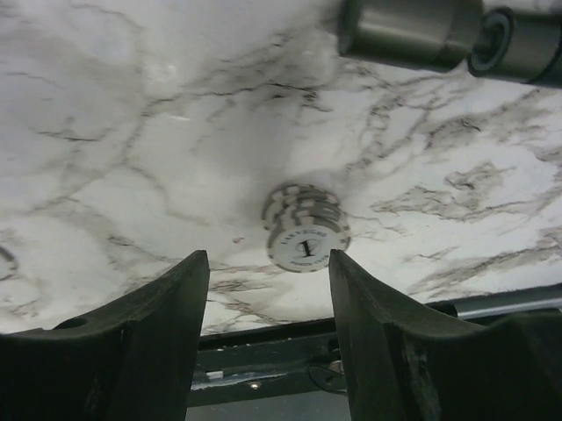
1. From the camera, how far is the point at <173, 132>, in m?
Roughly 0.155m.
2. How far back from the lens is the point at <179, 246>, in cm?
Maybe 20.8cm.
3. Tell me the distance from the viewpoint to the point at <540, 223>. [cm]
Somewhere near 21.2cm.
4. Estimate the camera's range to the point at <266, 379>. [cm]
Approximately 34.5cm.
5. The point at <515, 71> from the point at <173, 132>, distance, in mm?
Somewhere around 137mm.
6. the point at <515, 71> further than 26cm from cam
no
